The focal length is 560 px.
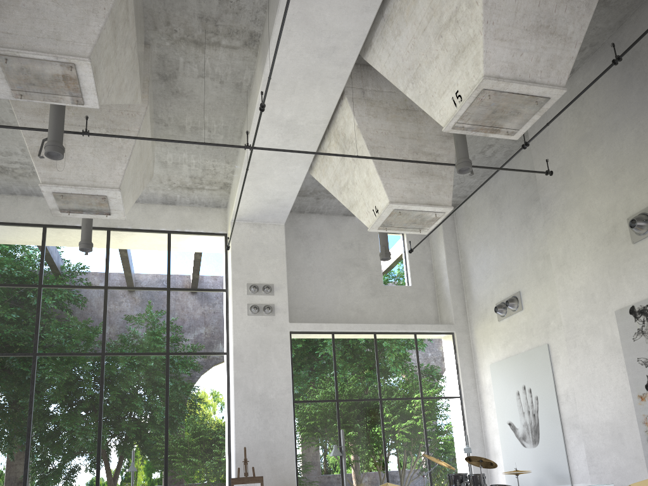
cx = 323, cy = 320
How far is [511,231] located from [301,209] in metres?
5.64

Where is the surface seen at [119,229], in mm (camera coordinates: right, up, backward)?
(-5227, 2329, -14237)

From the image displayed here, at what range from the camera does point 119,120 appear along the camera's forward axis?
8.81 metres

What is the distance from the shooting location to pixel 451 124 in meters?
7.56

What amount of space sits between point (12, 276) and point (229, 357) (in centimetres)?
1919

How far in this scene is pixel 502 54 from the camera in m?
6.66

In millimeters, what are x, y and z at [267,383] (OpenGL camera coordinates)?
(-1360, -1524, -13345)

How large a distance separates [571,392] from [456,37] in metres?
7.41

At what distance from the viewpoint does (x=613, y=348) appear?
9.62 metres

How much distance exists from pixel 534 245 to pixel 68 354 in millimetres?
11050

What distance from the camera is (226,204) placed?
1496 cm

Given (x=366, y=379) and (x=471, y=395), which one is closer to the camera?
(x=471, y=395)

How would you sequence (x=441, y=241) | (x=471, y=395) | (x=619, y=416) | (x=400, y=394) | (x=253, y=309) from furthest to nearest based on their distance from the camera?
(x=400, y=394), (x=441, y=241), (x=471, y=395), (x=253, y=309), (x=619, y=416)

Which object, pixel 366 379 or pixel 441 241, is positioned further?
pixel 366 379

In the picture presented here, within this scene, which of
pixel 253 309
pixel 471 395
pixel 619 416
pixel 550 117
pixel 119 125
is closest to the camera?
pixel 119 125

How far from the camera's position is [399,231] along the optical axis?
10520mm

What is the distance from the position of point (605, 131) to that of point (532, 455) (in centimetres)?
686

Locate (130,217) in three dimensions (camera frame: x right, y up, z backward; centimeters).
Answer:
(-503, 267, -1441)

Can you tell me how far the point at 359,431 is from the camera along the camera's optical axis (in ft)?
97.3

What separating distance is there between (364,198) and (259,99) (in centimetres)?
253

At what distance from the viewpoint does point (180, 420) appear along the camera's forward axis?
90.0 ft

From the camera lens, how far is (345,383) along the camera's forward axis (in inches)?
1199

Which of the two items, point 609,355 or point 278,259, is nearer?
point 609,355
